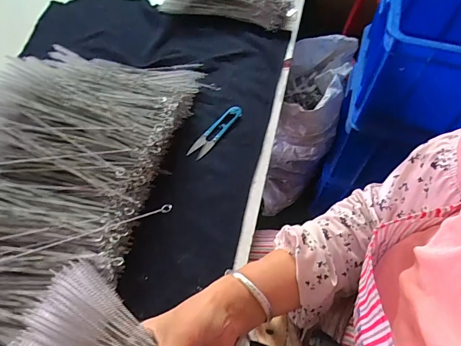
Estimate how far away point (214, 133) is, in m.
0.553
